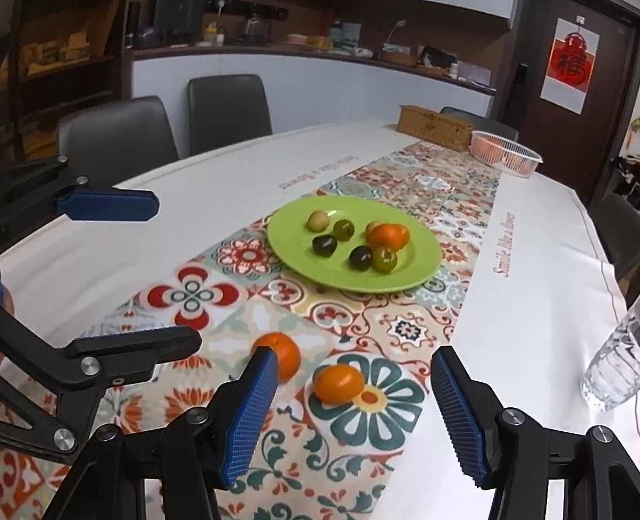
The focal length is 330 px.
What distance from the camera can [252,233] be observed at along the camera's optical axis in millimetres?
418

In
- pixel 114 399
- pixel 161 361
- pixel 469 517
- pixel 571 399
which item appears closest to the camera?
pixel 161 361

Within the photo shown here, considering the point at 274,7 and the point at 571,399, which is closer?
the point at 571,399

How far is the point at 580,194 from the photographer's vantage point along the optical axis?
5.915ft

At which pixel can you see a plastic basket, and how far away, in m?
(507, 153), 0.824 m

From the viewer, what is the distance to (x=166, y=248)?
0.372 m

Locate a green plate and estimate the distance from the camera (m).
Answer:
[297, 249], 0.380 m

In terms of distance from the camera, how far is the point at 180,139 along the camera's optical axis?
1072 mm

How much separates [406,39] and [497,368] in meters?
2.316

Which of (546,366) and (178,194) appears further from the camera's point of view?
(178,194)

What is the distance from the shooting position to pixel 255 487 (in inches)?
6.76

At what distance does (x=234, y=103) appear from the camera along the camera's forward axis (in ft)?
3.683

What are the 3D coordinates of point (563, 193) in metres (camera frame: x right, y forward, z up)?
(0.782, 0.832, 0.221)

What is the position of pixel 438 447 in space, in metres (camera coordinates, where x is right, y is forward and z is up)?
(0.085, 0.203, -0.140)

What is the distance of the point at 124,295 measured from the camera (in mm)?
298

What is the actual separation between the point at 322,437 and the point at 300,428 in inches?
0.68

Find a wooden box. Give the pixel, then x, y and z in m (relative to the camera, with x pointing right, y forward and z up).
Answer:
(435, 126), at (0.376, 0.981, 0.448)

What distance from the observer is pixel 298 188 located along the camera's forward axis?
550 mm

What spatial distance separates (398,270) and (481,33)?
2135 mm

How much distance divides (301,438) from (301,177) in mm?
475
